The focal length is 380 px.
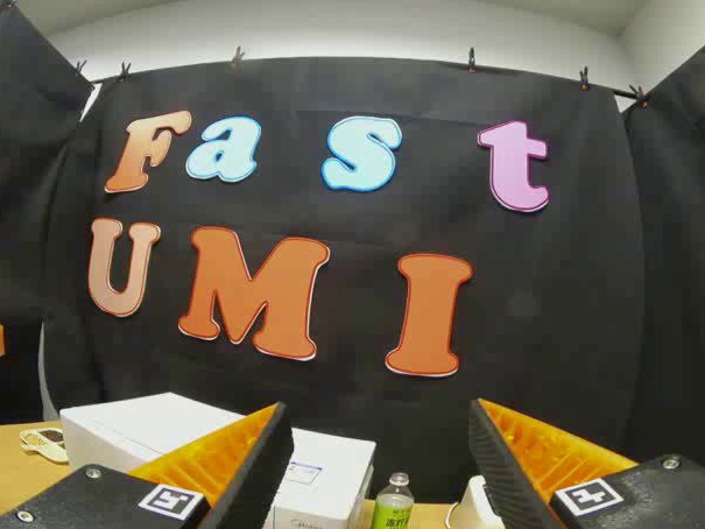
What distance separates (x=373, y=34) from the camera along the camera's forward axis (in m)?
1.502

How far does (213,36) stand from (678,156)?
2.075m

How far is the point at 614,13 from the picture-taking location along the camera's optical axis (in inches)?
47.27

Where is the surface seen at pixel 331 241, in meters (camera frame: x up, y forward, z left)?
(0.056, 0.816, 0.047)

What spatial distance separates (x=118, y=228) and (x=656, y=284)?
144.0cm

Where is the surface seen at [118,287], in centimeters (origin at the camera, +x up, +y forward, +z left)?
(-8.2, 88.8, 65.4)

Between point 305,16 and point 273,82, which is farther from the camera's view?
point 305,16

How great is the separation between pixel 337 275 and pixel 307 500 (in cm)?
53.7

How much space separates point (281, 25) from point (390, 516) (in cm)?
222.4

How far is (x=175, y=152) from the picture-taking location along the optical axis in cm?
94.1

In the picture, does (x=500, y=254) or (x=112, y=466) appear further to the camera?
(x=500, y=254)

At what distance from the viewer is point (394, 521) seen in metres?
0.469

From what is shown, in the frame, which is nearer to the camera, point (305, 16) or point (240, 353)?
point (240, 353)

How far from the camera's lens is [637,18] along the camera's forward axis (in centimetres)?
112.0

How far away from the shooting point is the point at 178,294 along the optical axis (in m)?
0.853

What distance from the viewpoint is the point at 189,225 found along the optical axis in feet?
2.896

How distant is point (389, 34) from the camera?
1.495 m
